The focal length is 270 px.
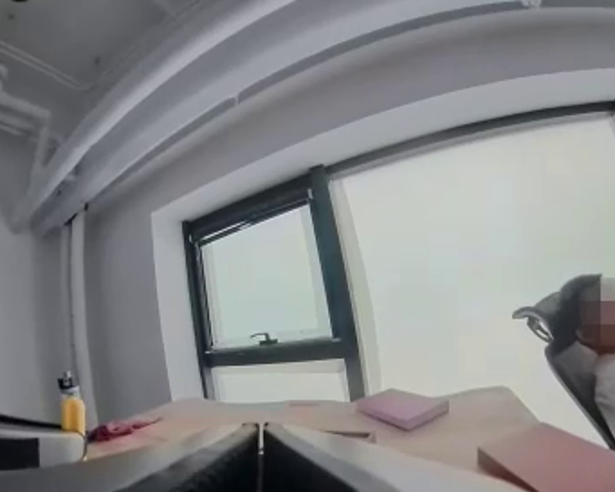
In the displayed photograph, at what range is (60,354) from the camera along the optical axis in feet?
4.586

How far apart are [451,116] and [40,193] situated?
7.318ft

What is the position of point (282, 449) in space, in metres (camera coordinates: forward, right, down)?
(0.077, -0.007, 0.070)

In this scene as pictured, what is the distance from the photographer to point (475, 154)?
1.258 m

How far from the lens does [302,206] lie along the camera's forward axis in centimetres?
147.3

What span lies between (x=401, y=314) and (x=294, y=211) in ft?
2.512

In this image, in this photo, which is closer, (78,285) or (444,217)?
(444,217)

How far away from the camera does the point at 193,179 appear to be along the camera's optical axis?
1370 millimetres

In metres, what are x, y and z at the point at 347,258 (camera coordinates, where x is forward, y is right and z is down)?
(1.335, 0.194, 0.059)

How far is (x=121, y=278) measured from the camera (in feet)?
4.824

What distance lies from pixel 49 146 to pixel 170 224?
47.92 inches

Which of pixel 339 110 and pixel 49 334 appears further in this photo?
pixel 49 334

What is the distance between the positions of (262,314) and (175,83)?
48.55 inches

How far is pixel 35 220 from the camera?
1451 millimetres

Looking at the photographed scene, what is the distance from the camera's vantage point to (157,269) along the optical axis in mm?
1389

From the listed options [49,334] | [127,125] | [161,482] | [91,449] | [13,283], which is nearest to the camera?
[161,482]

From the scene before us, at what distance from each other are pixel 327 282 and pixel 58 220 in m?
1.873

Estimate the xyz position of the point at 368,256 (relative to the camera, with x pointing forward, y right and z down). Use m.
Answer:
(1.358, 0.304, 0.050)

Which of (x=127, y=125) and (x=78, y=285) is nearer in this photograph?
(x=127, y=125)

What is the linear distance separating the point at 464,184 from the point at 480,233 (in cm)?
24.2

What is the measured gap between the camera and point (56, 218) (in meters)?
1.427

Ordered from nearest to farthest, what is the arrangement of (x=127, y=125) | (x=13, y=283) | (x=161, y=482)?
1. (x=161, y=482)
2. (x=127, y=125)
3. (x=13, y=283)

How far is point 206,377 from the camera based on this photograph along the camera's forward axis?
144.9cm
